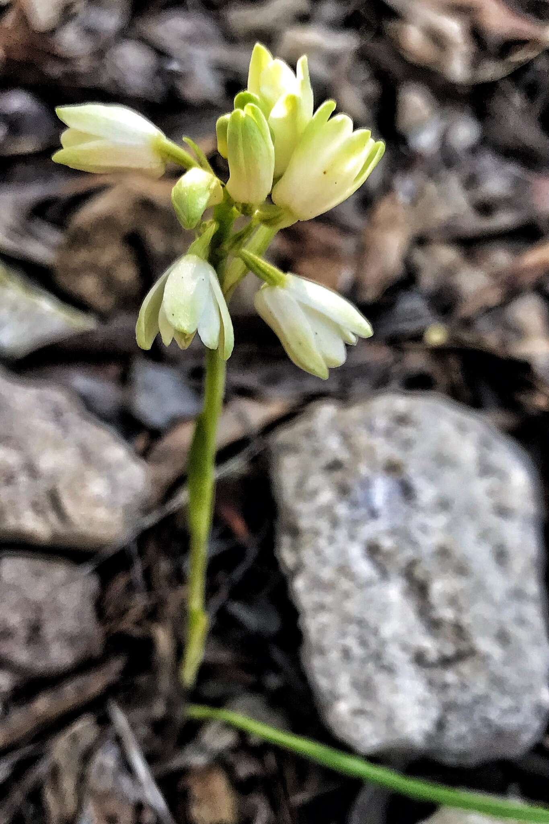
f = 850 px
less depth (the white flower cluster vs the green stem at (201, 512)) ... the white flower cluster
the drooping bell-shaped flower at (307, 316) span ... 19 millimetres
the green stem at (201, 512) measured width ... 4 millimetres
